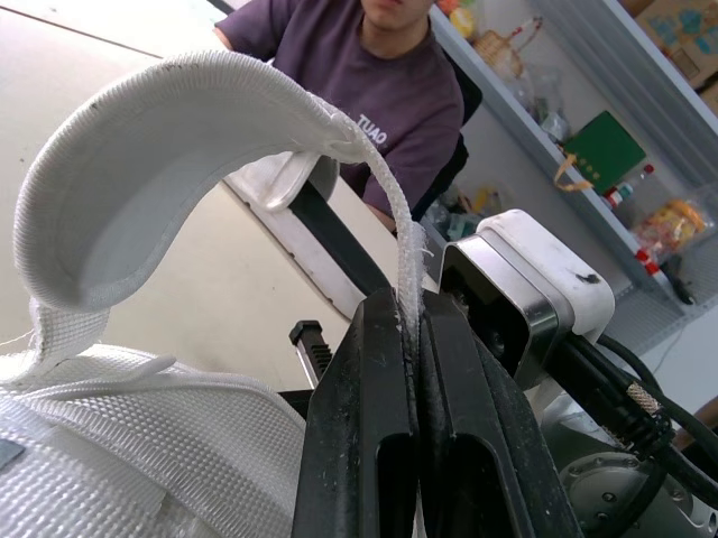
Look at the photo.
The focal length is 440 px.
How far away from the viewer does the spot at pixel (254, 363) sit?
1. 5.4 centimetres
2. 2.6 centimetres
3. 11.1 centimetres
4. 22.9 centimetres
4
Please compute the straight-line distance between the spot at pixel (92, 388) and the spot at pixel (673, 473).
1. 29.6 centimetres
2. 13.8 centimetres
2
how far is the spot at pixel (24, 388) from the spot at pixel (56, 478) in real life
2.2 centimetres
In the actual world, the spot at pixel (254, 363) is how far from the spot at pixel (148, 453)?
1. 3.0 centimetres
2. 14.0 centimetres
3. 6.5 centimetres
2
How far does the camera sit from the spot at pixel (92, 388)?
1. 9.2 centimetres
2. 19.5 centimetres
1
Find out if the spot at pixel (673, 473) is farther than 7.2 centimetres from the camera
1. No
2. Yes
2
